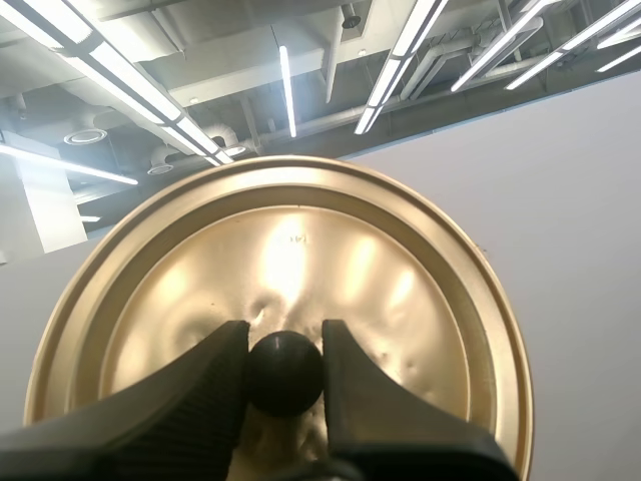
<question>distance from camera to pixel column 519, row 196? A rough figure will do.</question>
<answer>48 cm</answer>
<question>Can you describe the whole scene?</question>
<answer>A round, gold-coloured metal object with a raised rim and a dented surface fills much of the view, against a plain pale grey surface. At the bottom, two dark gripper fingers are on either side of a dark round ball. Above, there is an industrial-style ceiling with exposed pipes and long, bright strip lights.</answer>
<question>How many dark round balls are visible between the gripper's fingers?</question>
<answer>There is one dark round ball between the fingers.</answer>
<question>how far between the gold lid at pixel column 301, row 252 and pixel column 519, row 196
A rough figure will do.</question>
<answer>42 cm</answer>
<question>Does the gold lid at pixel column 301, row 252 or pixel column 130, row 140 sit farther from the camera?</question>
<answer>pixel column 130, row 140</answer>
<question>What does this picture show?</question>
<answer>It shows a gripper with two dark fingers around a dark round ball, in front of a shiny gold-coloured round metal object.</answer>
